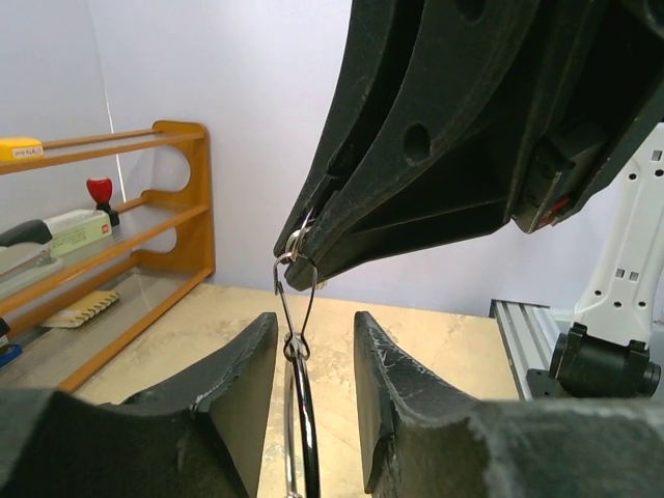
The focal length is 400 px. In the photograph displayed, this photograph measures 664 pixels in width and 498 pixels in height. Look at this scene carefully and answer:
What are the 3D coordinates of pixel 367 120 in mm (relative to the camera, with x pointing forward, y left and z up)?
(106, -8, 35)

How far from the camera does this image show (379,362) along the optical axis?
0.094m

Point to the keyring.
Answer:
[301, 415]

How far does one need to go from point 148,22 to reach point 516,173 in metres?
0.786

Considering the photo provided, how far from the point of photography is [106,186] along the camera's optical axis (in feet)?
2.065

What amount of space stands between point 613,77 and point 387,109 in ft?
0.161

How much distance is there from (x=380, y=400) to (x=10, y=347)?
713mm

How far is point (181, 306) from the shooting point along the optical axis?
709 mm

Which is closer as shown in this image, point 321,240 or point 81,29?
point 321,240

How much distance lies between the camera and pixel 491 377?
0.561 m

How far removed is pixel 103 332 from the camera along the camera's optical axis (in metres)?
0.630

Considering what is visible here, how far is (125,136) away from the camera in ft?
2.142

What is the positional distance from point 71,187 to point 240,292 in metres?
0.343

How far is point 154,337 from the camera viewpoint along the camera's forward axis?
0.621 metres

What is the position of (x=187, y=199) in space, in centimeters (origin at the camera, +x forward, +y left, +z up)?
(78.7, 29.3, 10.3)

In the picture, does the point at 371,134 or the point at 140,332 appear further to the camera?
the point at 140,332

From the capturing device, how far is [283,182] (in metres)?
0.743

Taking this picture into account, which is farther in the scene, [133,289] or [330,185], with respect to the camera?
[133,289]
